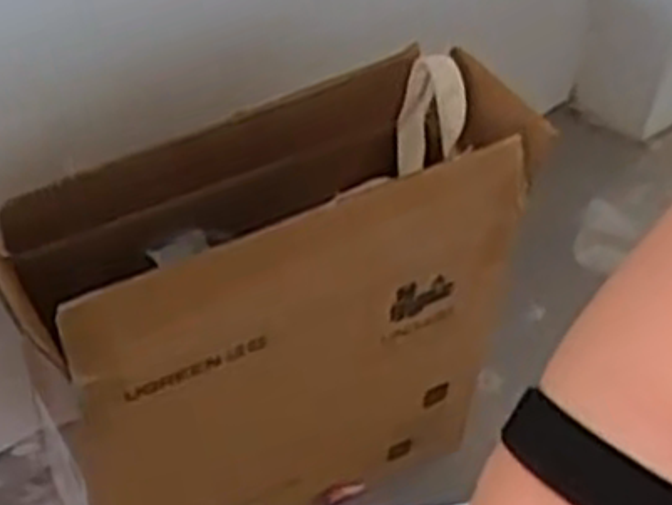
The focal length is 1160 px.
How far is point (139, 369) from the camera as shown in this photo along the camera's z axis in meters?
0.795

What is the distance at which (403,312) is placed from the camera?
0.922m

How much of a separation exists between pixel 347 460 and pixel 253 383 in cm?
19.8

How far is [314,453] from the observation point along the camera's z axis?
3.282 feet

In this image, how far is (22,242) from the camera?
0.830 m

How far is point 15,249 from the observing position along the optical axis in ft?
2.721

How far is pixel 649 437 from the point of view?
34.1cm

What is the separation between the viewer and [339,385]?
945mm

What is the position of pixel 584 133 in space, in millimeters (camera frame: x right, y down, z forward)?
(294, -144, 1449)

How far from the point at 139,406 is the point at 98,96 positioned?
300 millimetres

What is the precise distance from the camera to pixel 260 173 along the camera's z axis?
92.2 cm

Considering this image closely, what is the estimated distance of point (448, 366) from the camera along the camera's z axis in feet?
3.346

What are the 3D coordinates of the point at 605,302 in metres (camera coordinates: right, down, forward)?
(0.081, 0.015, 0.367)

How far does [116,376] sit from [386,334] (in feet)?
0.793

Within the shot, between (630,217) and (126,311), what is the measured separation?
0.739 m

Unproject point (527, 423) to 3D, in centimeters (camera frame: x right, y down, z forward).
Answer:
(6.0, 5.5, 38.2)
